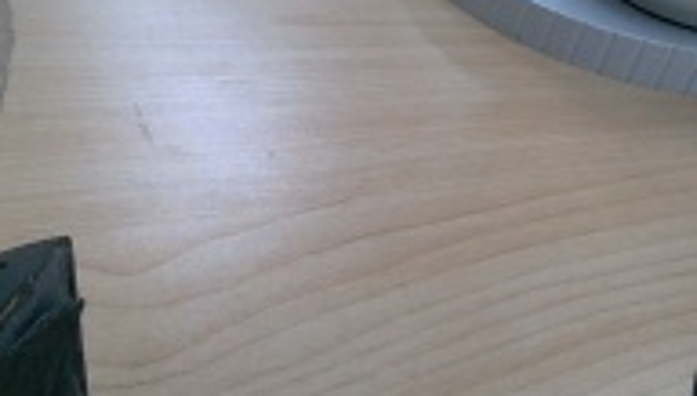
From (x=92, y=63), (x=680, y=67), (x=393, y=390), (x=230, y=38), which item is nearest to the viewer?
(x=393, y=390)

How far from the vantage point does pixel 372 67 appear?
253 mm

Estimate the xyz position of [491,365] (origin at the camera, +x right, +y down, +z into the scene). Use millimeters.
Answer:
(30, 35, 163)

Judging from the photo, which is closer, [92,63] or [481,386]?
[481,386]

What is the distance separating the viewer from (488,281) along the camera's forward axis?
18.4cm

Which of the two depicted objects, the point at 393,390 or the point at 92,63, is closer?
the point at 393,390

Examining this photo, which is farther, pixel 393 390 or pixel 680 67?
pixel 680 67

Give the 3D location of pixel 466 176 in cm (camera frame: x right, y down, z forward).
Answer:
(3.1, -0.5, 21.6)

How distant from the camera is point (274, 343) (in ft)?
0.516

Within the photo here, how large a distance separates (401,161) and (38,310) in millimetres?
144

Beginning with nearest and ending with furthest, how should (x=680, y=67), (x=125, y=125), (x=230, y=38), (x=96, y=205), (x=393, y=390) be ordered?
1. (x=393, y=390)
2. (x=96, y=205)
3. (x=125, y=125)
4. (x=230, y=38)
5. (x=680, y=67)

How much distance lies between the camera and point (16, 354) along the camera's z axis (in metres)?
0.073

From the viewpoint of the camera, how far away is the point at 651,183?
0.751 feet

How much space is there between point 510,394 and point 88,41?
0.522 ft

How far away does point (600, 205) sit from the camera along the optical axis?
0.216 metres

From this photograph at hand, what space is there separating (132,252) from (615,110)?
0.164 metres

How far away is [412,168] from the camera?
0.213 metres

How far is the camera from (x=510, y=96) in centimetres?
25.4

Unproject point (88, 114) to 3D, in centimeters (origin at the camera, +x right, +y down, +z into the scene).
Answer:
(-6.8, -2.2, 20.7)

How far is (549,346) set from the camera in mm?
171

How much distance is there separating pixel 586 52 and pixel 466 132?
0.070m

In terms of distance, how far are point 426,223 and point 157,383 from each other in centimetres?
8.1

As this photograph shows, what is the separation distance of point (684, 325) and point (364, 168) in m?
0.086
